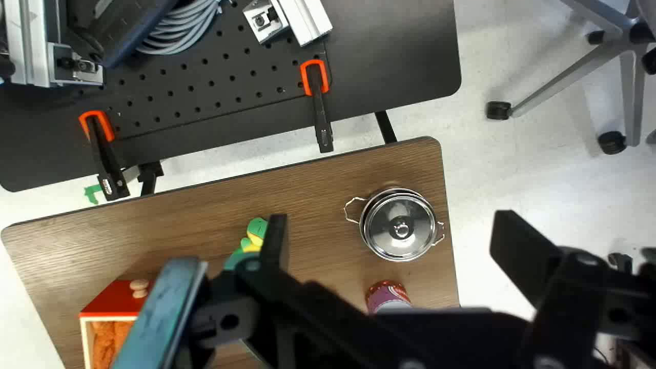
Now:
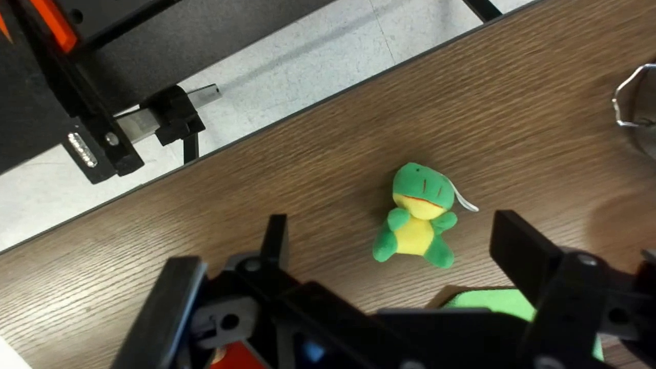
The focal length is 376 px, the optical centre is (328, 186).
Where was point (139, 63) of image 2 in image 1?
[140, 151]
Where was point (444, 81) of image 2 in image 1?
[278, 185]
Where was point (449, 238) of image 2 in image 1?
hidden
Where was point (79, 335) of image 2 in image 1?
[62, 275]
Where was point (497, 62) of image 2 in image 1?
[301, 182]
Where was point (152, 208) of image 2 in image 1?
[126, 214]
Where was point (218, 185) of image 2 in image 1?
[163, 209]
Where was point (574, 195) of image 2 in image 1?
[334, 248]
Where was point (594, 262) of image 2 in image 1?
on the gripper
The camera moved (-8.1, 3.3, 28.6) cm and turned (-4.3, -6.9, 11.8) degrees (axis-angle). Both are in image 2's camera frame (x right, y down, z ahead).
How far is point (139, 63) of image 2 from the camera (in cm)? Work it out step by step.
Same point in image 1: (140, 151)
Lens distortion: small
Corrected for the turn = (140, 151) rotated by (4.3, 6.9, -11.8) degrees = (187, 158)
Shift in y = 158 - 63 = 95 px
Pixels from centre = 158 - 186 = -28 px
Depth = (focal length * move down - pixels from centre * move ahead) / shift = (376 * 3.3 - (-28) * 28.6) / 95 = (1240.8 - (-800.8)) / 95 = 2041.6 / 95 = 21.5 cm
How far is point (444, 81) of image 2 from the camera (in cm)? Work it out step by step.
Same point in image 1: (278, 185)
Lens distortion: small
Corrected for the turn = (278, 185) rotated by (4.3, 6.9, -11.8) degrees = (321, 163)
Shift in x = 321 - 444 = -123 px
Pixels from centre = 321 - 328 = -7 px
Depth = (focal length * move right - pixels from centre * move ahead) / shift = (376 * (-8.1) - (-7) * 28.6) / (-123) = (-3045.6 - (-200.2)) / (-123) = -2845.4 / (-123) = 23.1 cm
